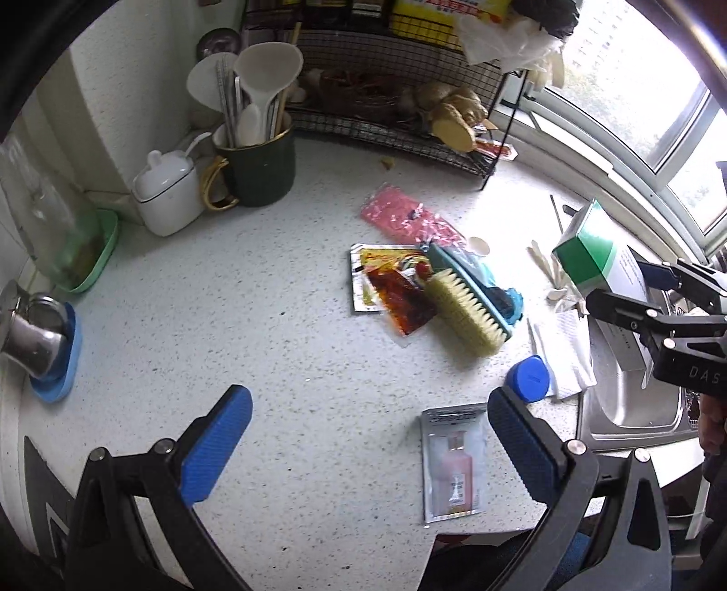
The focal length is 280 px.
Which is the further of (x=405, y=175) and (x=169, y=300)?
(x=405, y=175)

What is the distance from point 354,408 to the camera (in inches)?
8.04

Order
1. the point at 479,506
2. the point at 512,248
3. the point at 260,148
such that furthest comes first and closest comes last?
the point at 512,248 > the point at 260,148 > the point at 479,506

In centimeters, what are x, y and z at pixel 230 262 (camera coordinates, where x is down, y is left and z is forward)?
(-4.1, 13.3, 24.3)

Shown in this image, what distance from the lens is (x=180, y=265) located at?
235mm

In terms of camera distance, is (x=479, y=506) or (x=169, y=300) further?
(x=169, y=300)

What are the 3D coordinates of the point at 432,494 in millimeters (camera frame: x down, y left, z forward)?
(148, -50, 179)

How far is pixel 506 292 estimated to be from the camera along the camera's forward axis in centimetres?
24.4

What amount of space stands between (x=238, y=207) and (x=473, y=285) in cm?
25.6

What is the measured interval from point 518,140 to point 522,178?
7.4cm

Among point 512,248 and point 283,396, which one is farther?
point 512,248

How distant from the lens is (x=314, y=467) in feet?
0.593

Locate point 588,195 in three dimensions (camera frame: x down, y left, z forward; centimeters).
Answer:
(-21.7, -43.0, 38.7)

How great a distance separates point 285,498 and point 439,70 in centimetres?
52.9

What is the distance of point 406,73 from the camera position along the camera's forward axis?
300 mm

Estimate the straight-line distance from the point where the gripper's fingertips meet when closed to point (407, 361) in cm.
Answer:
10.1

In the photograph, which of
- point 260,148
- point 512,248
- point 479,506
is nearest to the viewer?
point 479,506

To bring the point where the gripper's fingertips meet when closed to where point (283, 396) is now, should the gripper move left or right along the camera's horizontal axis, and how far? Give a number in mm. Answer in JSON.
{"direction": "left", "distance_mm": 65}

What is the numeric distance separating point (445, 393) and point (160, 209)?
317 millimetres

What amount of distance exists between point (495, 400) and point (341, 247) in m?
0.207

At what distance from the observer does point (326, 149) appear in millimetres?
329

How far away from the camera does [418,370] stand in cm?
22.3

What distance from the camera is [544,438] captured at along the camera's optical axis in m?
0.066

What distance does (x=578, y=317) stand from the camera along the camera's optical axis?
0.267m

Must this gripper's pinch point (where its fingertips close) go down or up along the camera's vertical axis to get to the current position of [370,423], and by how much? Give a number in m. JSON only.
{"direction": "down", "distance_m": 0.055}

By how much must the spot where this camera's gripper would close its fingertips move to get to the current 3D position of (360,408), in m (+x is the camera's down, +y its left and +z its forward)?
(0.044, 0.006, 0.074)

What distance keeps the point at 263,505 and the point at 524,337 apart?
279 millimetres
